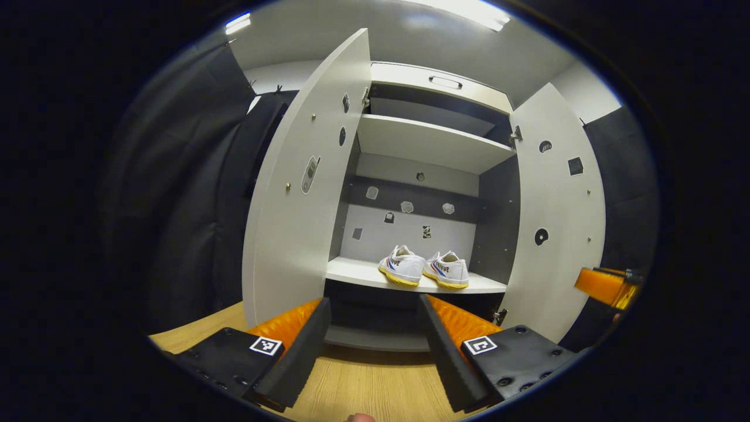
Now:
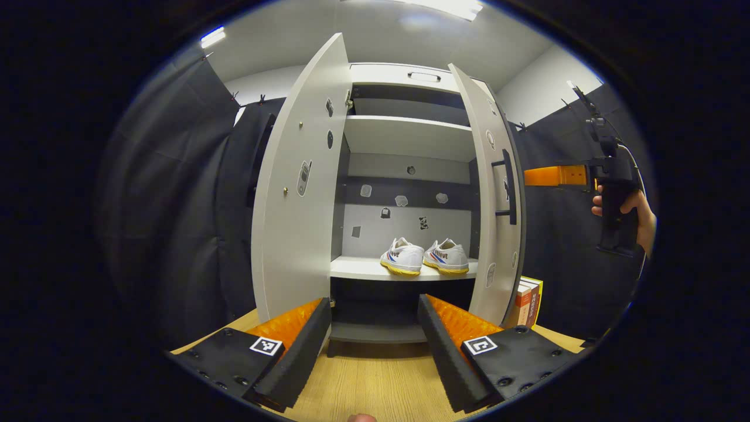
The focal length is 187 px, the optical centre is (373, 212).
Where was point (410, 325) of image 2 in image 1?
[401, 333]
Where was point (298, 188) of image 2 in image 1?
[302, 184]
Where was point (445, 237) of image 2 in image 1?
[447, 249]
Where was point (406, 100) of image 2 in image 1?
[424, 104]
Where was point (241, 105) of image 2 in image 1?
[257, 94]
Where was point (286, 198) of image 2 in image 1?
[288, 194]
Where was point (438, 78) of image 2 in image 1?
[460, 85]
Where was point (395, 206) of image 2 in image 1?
[400, 212]
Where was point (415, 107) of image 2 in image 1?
[432, 113]
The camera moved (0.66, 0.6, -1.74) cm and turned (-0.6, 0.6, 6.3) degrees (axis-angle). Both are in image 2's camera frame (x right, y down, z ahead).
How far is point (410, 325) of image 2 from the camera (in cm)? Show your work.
Same point in image 1: (401, 333)
Lens distortion: too large to triangulate
Depth by eye ~ 42.1 cm
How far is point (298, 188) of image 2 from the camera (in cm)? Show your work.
Same point in image 1: (302, 184)
Lens distortion: small
Without the rotation = (302, 184) rotated by (0.6, -0.6, -6.3) degrees = (297, 190)
Parallax in y = 190 - 188 = 2 px, too small to triangulate
Depth by eye ~ 21.0 cm
